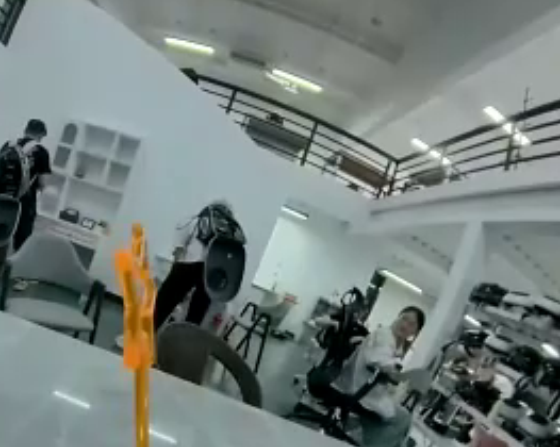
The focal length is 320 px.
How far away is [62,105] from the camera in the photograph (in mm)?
3306

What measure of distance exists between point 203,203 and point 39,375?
11.396ft

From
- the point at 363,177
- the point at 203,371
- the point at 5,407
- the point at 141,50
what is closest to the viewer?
the point at 5,407

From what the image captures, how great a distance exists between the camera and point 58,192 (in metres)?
3.18

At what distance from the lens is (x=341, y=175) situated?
6.13 meters

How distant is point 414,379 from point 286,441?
2836 millimetres

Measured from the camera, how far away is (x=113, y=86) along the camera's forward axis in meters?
3.52

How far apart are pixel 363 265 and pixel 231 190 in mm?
3550

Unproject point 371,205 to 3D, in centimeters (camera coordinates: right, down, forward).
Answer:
(152.5, -32.7, 591.6)

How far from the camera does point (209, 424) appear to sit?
0.39m

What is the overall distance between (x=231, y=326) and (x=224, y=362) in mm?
2309

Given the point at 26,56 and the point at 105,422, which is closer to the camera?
the point at 105,422

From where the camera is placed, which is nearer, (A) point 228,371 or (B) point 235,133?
(A) point 228,371

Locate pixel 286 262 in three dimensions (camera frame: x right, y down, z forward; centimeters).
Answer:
(12.6, 70.3, 613.5)

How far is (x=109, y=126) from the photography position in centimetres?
342.8

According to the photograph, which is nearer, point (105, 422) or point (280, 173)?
point (105, 422)

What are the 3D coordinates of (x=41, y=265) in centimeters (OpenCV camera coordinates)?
(-118.3, 14.1, 133.8)

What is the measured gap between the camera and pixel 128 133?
348.6 centimetres

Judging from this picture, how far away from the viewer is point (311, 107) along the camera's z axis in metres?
7.88

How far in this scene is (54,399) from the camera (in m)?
0.26

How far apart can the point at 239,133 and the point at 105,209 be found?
1.79m

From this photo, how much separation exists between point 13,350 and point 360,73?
7.63 meters

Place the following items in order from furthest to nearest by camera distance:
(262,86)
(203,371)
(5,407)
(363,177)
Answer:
(262,86), (363,177), (203,371), (5,407)
